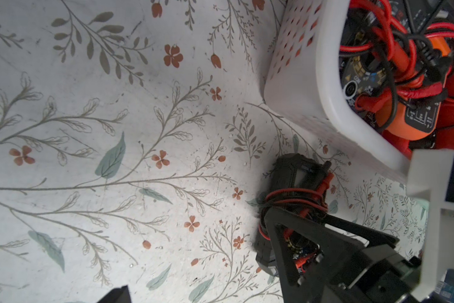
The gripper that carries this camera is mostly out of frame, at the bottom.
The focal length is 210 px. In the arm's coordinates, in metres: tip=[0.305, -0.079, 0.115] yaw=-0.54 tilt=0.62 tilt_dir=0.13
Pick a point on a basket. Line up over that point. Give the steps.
Basket: pixel (304, 96)
Going straight down, the gripper lands at: (168, 231)
Gap right in the image: about 0.075 m
Gap up in the image: about 0.100 m
Image right, in the arm's axes = (cos(yaw), sin(yaw)) = (cos(-0.54), sin(-0.54)) = (0.858, -0.514)
Image up, in the arm's axes = (-sin(yaw), cos(yaw)) = (0.514, 0.858)
Move = gap right * image right + gap up * image up = 0.075 * (0.858, -0.514) + 0.100 * (0.514, 0.858) = (0.116, 0.047) m
New position = tip + move = (0.305, -0.079) + (0.116, 0.047) = (0.421, -0.032) m
Length of the move = sqrt(0.116^2 + 0.047^2) = 0.125 m
Lined up before moving (within 0.02 m)? 0.125 >= 0.02, so no
